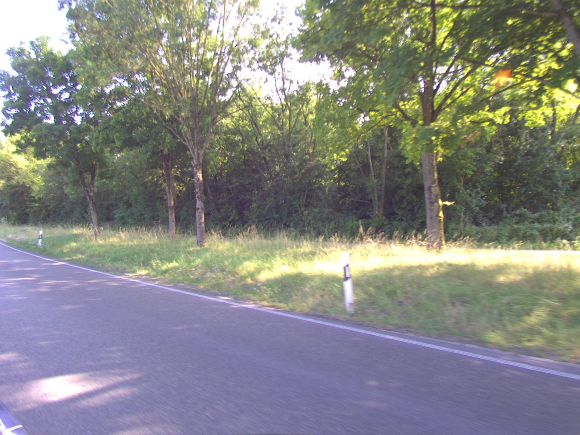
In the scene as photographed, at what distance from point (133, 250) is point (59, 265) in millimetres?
2755

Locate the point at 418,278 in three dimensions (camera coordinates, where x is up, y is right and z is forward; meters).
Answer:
(-1.26, 2.69, 7.78)

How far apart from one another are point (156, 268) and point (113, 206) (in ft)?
113

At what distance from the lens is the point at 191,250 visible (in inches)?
580

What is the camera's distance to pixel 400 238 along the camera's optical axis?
844 inches

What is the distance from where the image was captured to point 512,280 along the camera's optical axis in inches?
317

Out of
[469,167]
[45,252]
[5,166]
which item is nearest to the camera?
[45,252]

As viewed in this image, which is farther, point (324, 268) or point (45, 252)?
point (45, 252)

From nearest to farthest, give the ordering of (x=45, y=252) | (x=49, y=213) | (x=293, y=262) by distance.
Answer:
(x=293, y=262)
(x=45, y=252)
(x=49, y=213)

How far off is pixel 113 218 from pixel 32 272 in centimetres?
3763

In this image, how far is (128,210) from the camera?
3795 centimetres

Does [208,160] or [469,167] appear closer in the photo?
[469,167]

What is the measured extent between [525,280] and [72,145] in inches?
899

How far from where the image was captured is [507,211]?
25.1 m

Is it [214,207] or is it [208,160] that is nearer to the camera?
[208,160]

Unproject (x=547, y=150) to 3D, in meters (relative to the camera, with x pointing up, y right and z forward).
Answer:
(3.74, 14.66, 21.42)

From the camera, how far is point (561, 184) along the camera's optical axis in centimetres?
2324

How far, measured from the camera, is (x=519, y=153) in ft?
70.3

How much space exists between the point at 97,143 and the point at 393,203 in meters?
17.7

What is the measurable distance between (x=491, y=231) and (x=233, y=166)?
64.6 ft

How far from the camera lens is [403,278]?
27.1 ft

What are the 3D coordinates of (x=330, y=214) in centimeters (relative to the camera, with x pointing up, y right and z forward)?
(23, 273, 2492)

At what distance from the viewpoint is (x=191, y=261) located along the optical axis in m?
12.0
